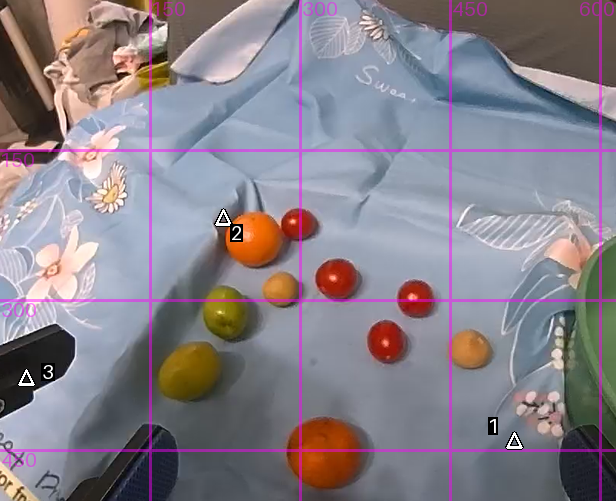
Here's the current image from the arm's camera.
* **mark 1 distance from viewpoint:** 24 centimeters
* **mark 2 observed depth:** 40 centimeters
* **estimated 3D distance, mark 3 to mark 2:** 29 centimeters
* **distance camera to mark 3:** 12 centimeters
